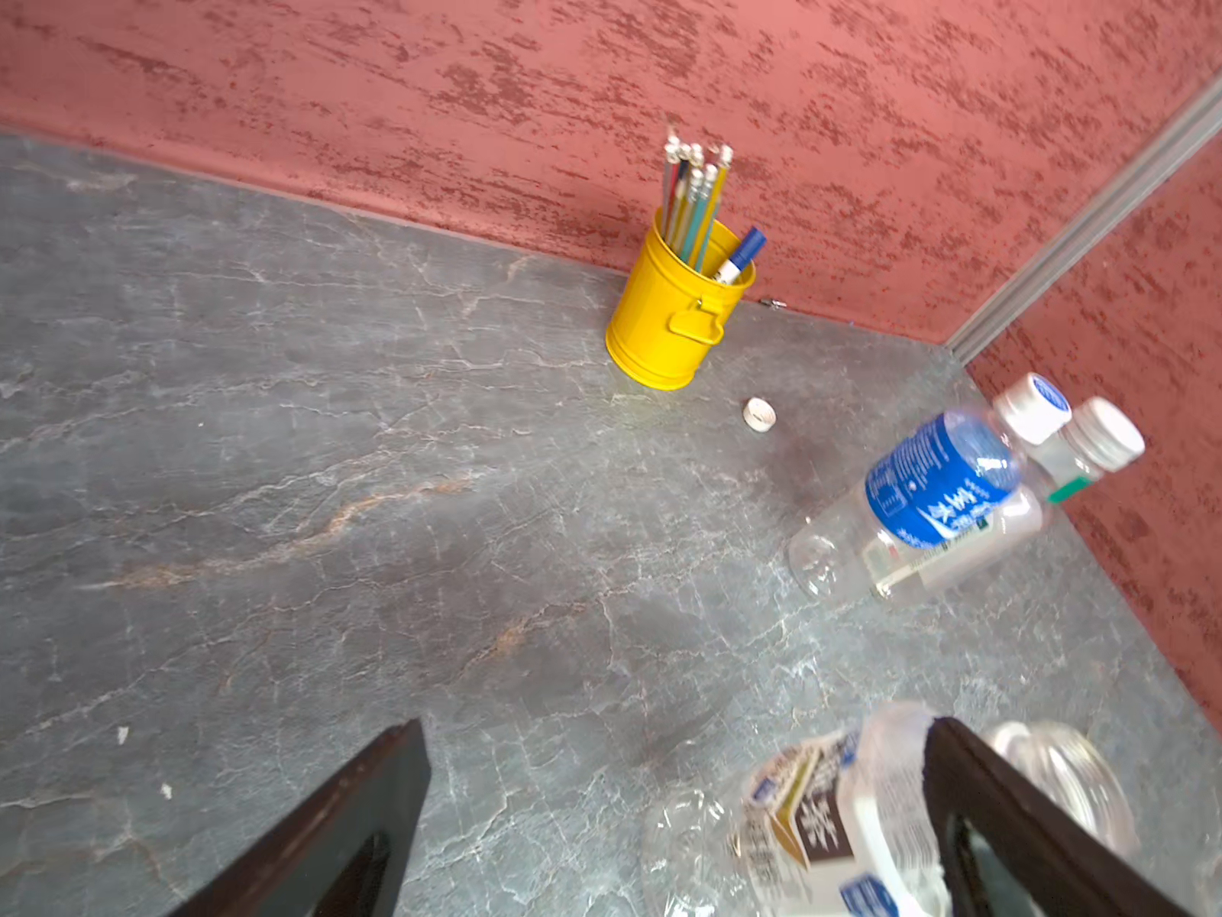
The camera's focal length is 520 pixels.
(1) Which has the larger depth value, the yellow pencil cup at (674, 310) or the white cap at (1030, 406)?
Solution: the yellow pencil cup
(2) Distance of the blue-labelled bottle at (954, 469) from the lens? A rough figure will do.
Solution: approximately 30 centimeters
